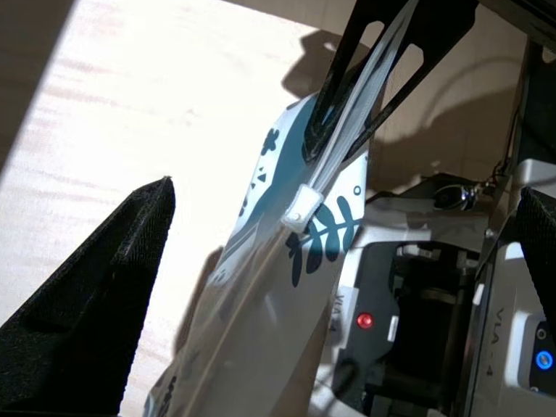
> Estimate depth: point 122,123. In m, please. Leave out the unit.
0.29
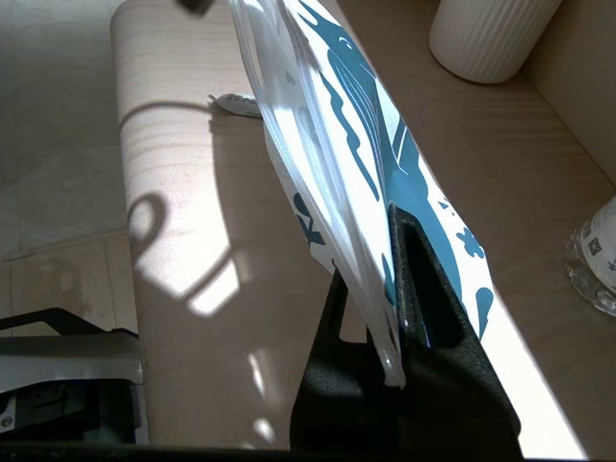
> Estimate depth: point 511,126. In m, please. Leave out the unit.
0.34
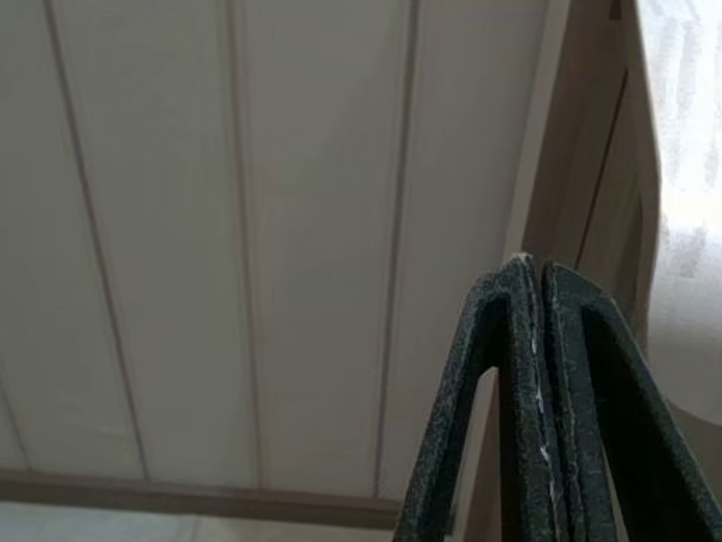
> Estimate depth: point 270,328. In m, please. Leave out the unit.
0.87
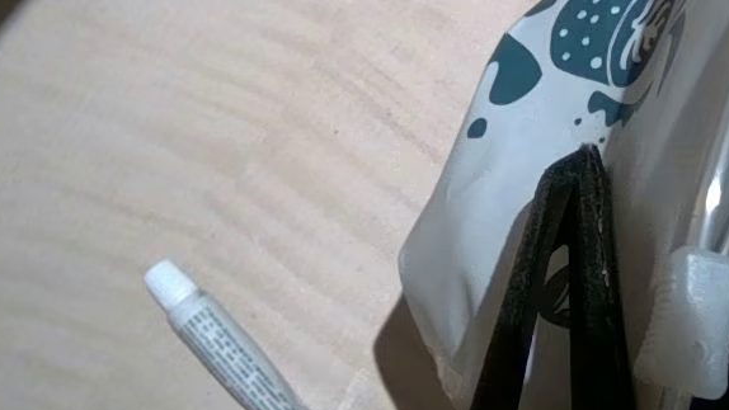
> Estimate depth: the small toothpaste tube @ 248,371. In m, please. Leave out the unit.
0.22
